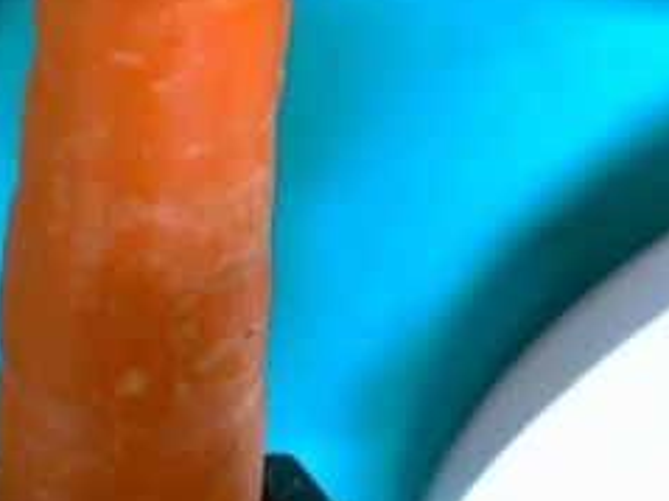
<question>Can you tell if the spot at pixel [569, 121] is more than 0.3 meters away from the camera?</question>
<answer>no</answer>
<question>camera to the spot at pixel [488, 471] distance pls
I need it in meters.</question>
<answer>0.126 meters</answer>
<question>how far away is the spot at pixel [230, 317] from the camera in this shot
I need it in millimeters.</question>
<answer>77 millimeters</answer>
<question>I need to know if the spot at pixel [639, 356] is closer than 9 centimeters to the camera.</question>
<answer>no</answer>
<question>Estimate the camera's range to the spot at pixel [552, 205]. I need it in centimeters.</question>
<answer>12.9 centimeters</answer>
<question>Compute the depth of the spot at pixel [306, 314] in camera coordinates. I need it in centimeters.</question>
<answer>13.2 centimeters</answer>
